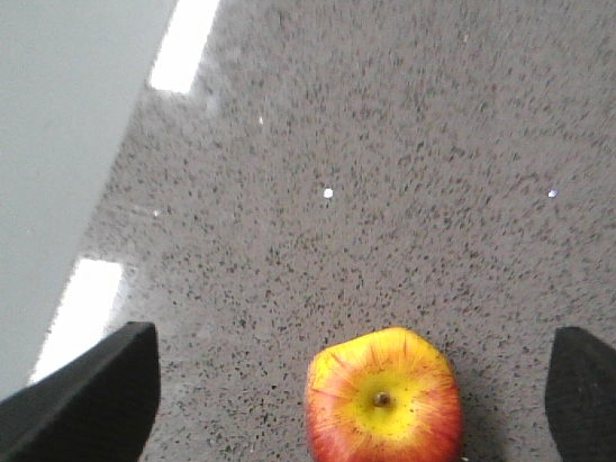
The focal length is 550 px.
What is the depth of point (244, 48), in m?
0.371
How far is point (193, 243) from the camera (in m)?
0.308
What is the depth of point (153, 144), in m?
0.335
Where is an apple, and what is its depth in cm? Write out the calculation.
Position in the image: (383, 411)
Edges: (308, 440), (458, 390)
Size in the image = √((458 - 308)² + (440 - 390)²) = 158 px
Real size ≈ 6.2 cm
Distance = focal length · real size / size in the image = 550 · 6.2 / 158 = 21.6 cm
